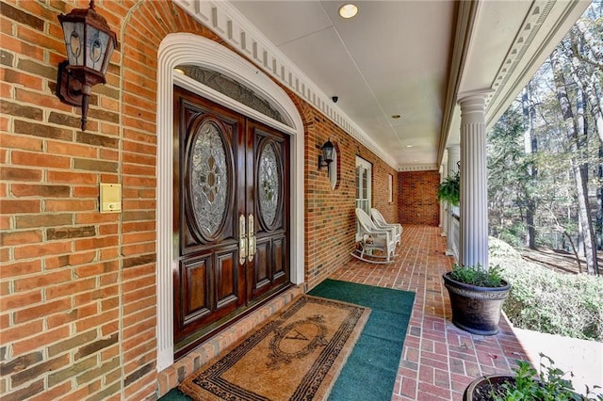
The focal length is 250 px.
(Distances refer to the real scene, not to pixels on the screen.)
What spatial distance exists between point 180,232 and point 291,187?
5.51 ft

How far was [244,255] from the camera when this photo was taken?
8.64ft

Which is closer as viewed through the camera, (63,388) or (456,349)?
(63,388)

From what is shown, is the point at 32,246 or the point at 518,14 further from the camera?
the point at 518,14

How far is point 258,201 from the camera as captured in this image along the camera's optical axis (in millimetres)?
2869

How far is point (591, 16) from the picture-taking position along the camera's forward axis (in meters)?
4.97

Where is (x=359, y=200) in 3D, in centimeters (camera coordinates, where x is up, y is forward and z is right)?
(-1, 650, 148)

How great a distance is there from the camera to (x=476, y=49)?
6.75ft

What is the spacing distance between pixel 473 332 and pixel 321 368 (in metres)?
1.57

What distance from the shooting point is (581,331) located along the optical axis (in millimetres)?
3045

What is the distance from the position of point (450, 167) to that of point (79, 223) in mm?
6800

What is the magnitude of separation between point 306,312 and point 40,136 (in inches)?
103

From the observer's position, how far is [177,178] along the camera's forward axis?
1953mm

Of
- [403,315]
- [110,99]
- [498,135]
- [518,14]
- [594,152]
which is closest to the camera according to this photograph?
[110,99]

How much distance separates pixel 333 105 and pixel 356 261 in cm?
303

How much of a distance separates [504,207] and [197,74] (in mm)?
11338

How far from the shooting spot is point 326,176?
4086 millimetres

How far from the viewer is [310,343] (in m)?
2.26

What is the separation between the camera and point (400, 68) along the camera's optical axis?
302 centimetres

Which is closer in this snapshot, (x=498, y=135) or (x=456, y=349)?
(x=456, y=349)

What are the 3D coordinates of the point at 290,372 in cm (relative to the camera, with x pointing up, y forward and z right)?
(-128, 190, -8)

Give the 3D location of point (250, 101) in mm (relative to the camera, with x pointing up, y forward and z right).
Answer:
(1057, 2705, -546)

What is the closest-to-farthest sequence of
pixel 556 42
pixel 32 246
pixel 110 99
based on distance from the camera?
pixel 32 246 < pixel 110 99 < pixel 556 42
